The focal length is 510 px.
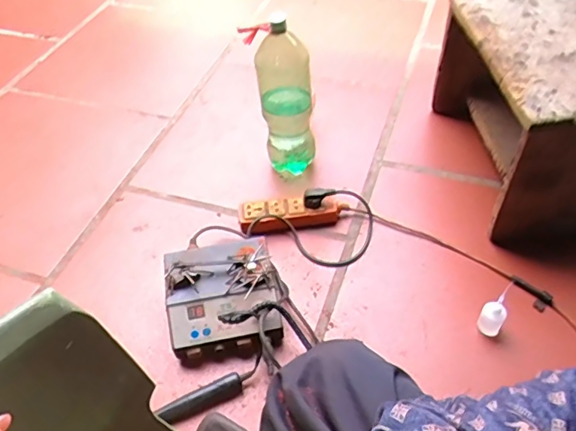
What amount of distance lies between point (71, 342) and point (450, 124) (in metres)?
0.921

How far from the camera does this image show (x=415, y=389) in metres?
0.553

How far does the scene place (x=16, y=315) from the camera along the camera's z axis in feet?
1.095

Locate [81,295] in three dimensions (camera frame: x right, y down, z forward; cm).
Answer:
(-36.5, 14.2, 91.1)

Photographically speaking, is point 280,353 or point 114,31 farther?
point 114,31

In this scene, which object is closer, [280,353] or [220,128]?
[280,353]

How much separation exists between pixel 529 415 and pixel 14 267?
921 millimetres

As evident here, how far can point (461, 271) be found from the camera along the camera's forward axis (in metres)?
0.886

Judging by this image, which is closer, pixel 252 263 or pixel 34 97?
pixel 252 263

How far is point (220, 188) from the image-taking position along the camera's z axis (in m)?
1.060

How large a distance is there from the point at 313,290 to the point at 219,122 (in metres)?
0.479

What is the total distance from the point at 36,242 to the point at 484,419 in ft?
3.013

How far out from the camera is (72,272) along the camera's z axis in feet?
3.081

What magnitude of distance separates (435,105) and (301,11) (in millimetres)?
477

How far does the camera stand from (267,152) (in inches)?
41.54

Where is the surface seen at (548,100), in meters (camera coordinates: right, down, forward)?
(0.367, -0.162, 0.726)

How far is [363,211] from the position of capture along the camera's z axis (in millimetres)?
970

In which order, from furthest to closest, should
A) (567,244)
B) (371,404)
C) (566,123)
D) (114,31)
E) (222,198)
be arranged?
(114,31), (222,198), (567,244), (566,123), (371,404)

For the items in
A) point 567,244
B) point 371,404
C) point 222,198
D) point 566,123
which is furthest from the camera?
point 222,198

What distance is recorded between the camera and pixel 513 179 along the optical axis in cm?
80.7

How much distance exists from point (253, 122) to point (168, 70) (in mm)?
374

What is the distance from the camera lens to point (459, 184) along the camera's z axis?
104.0 centimetres

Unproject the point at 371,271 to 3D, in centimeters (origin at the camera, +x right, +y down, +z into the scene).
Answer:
(14.6, 9.8, 90.3)
